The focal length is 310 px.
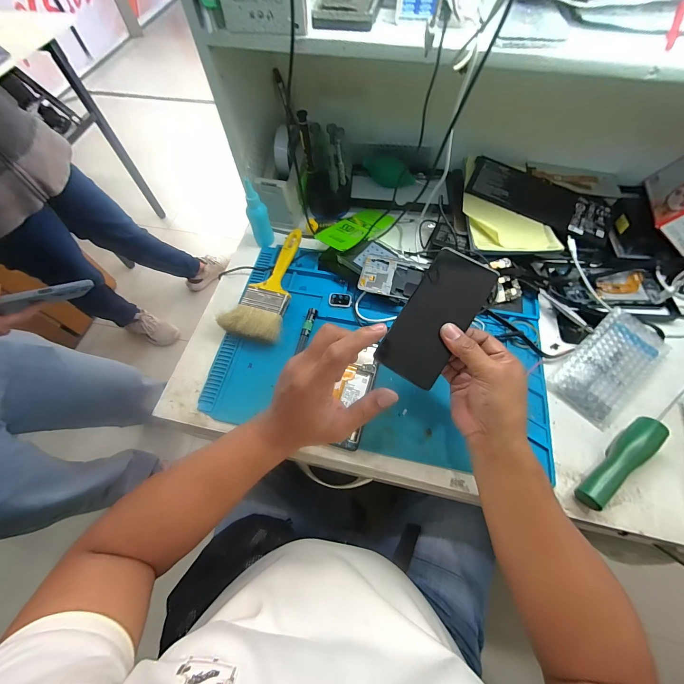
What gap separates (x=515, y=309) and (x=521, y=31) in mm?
337

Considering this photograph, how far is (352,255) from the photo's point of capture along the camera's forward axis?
0.514 meters

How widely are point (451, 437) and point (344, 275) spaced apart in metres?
0.300

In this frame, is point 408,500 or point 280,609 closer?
point 280,609

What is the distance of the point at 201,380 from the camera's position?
0.451 metres

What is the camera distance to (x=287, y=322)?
47.9 cm

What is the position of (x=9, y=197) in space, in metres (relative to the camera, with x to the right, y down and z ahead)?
(-0.717, -0.312, 0.659)

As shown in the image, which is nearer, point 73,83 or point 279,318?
point 279,318

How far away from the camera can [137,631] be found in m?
0.273

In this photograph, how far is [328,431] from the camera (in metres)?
0.298

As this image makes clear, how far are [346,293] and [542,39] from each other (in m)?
0.360

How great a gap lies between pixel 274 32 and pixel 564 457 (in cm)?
62.5

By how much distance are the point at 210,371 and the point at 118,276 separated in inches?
55.16

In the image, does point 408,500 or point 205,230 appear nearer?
point 408,500

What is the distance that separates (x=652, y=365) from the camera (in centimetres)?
43.0

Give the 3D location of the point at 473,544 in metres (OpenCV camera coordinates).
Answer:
(0.203, 0.312, 0.470)

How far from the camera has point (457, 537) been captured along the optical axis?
1.571 ft

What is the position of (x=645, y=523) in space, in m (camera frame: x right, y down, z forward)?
(0.356, 0.213, 0.359)

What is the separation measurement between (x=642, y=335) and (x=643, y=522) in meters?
0.254

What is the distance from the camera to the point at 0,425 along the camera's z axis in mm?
525

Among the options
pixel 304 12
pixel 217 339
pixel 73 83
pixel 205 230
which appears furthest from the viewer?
pixel 205 230

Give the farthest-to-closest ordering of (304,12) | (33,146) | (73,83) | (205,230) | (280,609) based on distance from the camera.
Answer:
(205,230) > (73,83) > (33,146) > (304,12) > (280,609)

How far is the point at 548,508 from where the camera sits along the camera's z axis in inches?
11.39
